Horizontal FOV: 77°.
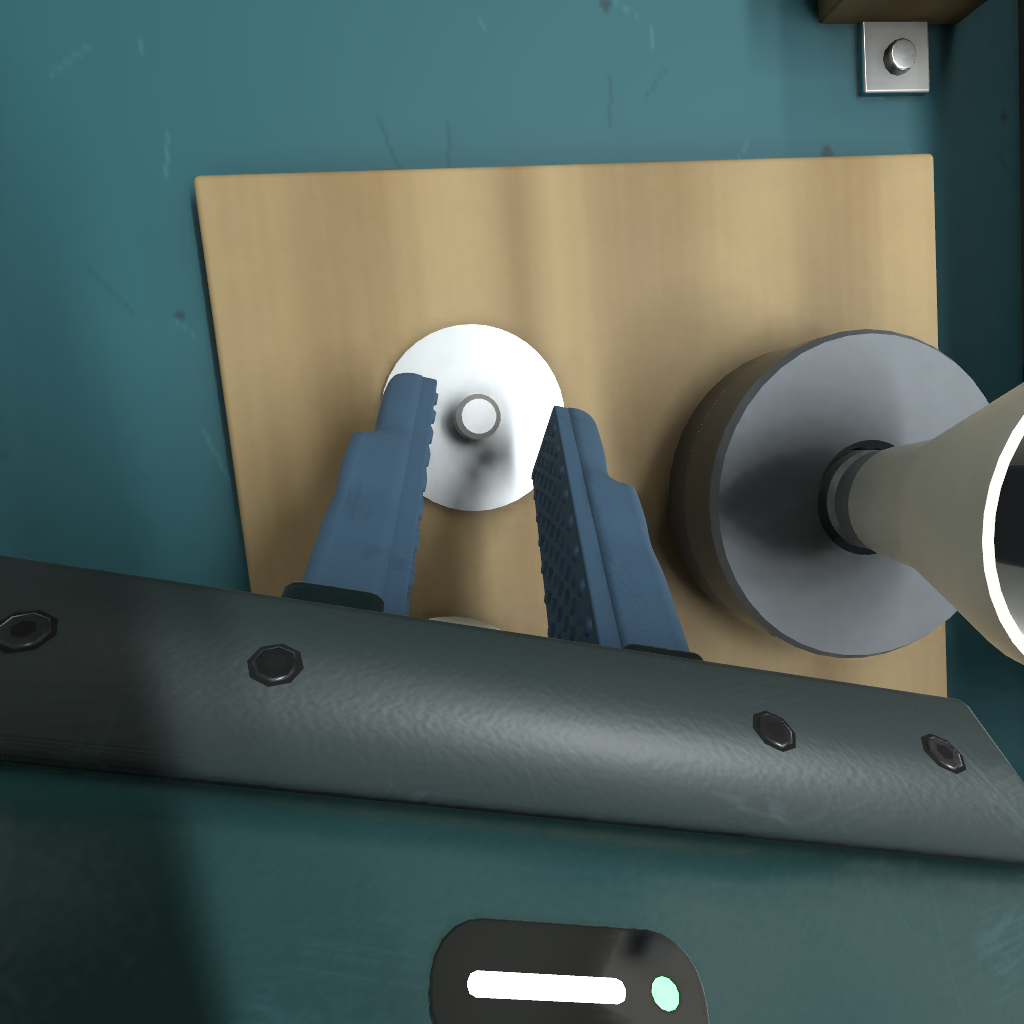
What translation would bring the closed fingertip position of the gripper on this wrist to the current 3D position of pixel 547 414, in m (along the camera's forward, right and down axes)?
(0.033, 0.016, -0.008)

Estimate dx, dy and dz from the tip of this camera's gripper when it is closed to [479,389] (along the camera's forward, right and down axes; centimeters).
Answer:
(2.9, -0.3, -1.5)

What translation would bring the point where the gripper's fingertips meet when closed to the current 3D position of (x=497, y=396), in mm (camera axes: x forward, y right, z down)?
(30, 2, -13)

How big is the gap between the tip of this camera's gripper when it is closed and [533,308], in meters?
0.05

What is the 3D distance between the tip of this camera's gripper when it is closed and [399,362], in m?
0.04

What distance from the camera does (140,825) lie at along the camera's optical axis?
0.04 m

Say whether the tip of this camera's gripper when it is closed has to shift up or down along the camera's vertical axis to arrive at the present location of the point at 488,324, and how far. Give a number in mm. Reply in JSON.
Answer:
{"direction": "up", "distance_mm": 34}

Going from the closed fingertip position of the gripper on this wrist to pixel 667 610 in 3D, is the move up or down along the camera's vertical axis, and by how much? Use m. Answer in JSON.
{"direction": "down", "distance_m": 0.035}

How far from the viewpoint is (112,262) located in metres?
0.18

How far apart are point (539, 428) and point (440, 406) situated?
29mm

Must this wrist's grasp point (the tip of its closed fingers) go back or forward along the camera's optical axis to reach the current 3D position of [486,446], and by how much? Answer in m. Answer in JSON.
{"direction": "forward", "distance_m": 0.031}

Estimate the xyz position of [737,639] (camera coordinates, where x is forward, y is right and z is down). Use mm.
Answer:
(203, 72, 41)

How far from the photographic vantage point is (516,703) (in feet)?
0.20

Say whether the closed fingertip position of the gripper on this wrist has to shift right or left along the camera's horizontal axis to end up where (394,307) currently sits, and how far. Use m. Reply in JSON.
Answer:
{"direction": "left", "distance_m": 0.027}

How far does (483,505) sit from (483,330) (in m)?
0.05

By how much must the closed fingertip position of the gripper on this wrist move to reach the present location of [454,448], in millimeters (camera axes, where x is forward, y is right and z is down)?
(29, -10, 2)

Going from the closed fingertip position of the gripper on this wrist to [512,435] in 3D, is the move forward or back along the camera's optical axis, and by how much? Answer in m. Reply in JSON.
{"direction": "forward", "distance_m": 0.031}

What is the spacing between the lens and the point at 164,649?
0.185 feet

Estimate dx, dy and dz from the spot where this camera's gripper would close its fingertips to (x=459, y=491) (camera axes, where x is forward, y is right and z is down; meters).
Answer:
(0.030, -0.009, 0.014)

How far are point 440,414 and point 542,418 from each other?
0.096 ft
